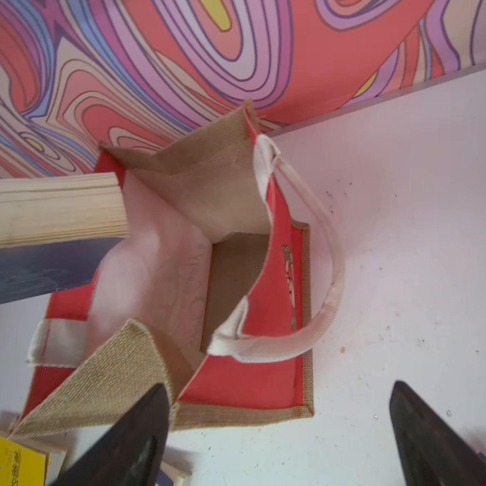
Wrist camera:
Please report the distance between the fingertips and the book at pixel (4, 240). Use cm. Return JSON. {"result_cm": 13.7}
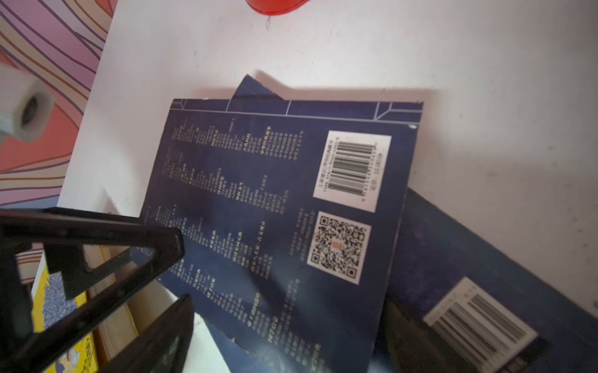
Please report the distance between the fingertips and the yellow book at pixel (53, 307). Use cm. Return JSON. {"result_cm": 30.3}
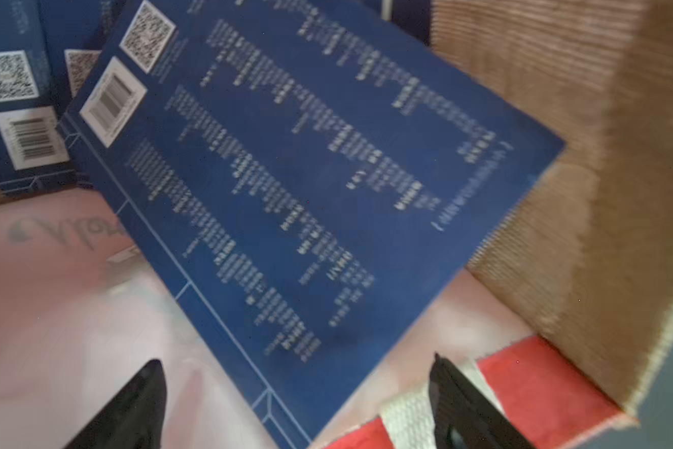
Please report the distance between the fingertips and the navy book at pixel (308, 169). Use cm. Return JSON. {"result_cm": 7.1}
